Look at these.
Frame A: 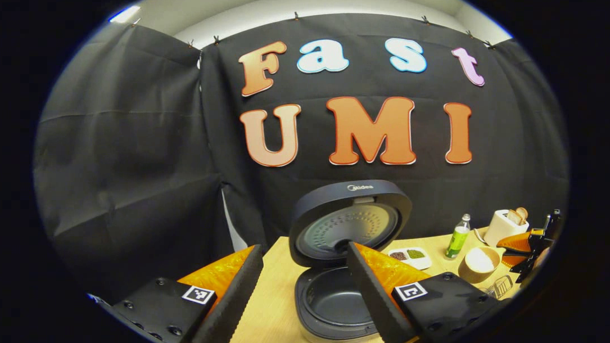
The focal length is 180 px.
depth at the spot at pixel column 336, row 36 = 619 mm
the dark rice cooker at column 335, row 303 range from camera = 329 mm
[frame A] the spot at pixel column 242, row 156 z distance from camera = 974 mm
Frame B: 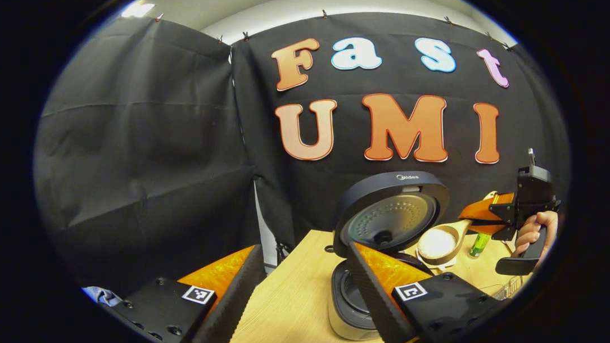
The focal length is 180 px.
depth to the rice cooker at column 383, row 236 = 339 mm
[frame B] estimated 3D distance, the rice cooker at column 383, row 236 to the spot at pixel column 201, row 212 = 693 mm
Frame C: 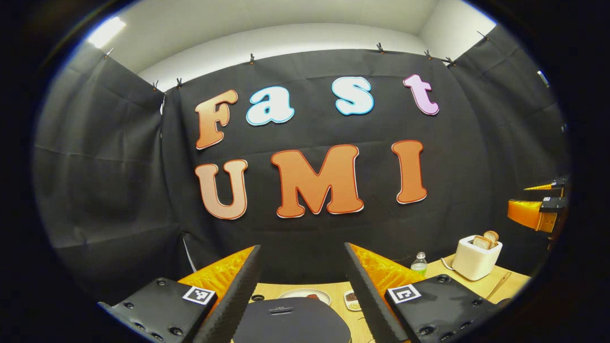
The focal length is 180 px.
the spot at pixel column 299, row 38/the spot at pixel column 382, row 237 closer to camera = the spot at pixel column 382, row 237
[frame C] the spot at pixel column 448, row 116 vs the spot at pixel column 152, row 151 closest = the spot at pixel column 448, row 116
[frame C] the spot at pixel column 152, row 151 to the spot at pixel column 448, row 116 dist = 1618 mm
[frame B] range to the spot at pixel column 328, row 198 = 906 mm
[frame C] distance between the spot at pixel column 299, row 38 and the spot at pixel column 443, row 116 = 996 mm
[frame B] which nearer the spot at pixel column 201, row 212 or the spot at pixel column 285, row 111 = the spot at pixel column 201, row 212
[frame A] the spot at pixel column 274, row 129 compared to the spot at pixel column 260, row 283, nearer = the spot at pixel column 260, row 283
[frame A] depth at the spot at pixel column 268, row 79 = 781 mm
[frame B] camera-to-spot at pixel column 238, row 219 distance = 922 mm
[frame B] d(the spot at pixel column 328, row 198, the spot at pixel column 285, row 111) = 566 mm
